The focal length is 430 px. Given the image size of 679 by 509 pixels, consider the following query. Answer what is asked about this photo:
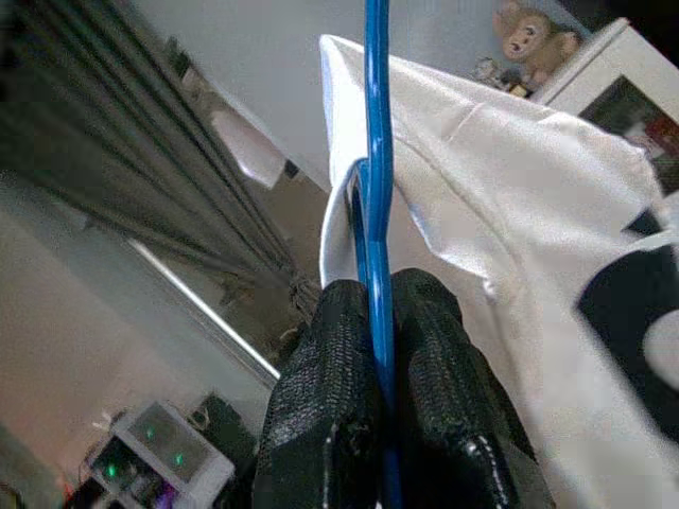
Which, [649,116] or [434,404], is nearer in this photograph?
[434,404]

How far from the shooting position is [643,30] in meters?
0.902

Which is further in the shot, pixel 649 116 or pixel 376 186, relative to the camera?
pixel 649 116

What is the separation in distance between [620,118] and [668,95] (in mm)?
83

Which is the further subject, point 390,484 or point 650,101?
point 650,101

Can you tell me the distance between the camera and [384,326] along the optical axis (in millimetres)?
73

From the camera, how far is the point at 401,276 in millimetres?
93

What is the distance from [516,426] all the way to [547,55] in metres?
1.188

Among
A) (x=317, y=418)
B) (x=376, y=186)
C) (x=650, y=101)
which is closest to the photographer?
(x=317, y=418)

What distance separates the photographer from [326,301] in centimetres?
8.2

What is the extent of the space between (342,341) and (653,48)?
1042 millimetres

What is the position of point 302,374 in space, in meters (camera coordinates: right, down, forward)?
(-0.005, 0.019, 0.066)

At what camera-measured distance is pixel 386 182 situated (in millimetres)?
83

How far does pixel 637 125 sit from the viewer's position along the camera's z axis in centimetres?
87.5

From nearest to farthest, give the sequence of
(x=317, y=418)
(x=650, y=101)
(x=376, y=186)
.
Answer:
(x=317, y=418), (x=376, y=186), (x=650, y=101)

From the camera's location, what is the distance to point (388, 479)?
66mm

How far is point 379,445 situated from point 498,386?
0.021m

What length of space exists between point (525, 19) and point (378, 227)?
1.175 metres

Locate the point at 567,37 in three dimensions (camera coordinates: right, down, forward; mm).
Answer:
(548, -508, 1011)

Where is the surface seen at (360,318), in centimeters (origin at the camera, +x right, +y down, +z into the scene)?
(0.4, 1.2, 7.4)

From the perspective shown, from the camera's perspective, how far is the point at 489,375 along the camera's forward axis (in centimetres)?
6.6

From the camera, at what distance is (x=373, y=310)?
75mm

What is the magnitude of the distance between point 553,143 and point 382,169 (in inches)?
5.35
